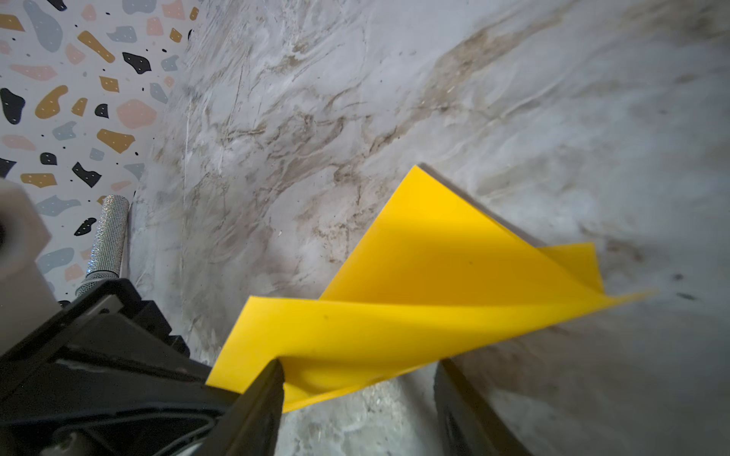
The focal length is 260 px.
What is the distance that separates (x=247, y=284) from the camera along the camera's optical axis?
7.56 inches

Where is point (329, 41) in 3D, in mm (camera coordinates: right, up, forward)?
(-23, 130, 193)

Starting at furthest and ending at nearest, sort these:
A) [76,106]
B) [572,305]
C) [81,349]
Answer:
1. [76,106]
2. [81,349]
3. [572,305]

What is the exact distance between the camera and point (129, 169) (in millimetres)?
545

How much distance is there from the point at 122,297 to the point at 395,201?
164mm

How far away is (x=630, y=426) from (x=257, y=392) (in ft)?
0.333

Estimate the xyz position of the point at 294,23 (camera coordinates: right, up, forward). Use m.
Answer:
(-0.061, 0.174, 0.235)

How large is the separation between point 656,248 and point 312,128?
176 mm

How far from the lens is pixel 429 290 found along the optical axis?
10.2 centimetres

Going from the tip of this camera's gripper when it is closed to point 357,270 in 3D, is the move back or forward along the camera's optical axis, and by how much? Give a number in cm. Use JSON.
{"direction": "forward", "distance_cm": 3.3}

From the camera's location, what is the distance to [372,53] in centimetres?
16.0

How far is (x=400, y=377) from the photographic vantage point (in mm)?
107

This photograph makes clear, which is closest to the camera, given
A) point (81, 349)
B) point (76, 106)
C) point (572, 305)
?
point (572, 305)

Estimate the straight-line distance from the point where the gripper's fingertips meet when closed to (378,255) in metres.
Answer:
0.047

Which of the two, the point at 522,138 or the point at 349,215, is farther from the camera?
the point at 349,215

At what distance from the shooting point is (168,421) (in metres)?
0.120

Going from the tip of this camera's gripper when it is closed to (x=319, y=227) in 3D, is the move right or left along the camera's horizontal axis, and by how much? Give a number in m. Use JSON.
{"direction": "left", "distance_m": 0.023}

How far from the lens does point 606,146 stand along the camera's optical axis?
8.2cm

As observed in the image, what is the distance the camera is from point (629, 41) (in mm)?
84

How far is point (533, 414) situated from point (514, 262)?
4.4 cm

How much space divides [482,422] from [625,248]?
62mm

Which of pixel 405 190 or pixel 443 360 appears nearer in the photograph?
pixel 443 360

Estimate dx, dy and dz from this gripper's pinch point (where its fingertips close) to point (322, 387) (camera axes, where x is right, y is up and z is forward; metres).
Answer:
(-0.013, -0.008, 0.004)

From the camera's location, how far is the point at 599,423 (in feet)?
0.230

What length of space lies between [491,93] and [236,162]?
8.86 inches

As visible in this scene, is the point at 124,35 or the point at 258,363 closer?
the point at 258,363

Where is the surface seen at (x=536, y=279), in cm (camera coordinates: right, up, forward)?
(5.7, -1.6, 8.3)
